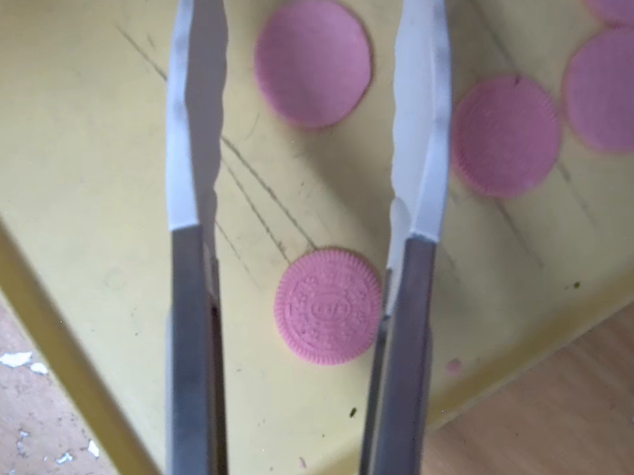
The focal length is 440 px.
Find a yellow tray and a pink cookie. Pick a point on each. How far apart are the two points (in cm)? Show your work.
Yellow tray: at (27, 54), depth ≈ 16.3 cm
Pink cookie: at (313, 57), depth ≈ 16.5 cm
Offset across the image ≈ 10.6 cm
Depth offset = 16.5 - 16.3 = 0.2 cm
Total distance = sqrt(offset across the image^2 + depth offset^2) = sqrt(10.6^2 + 0.2^2) = 10.6 cm
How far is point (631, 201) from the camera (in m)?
0.174
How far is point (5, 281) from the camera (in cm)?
16.5
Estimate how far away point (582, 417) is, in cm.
18.2
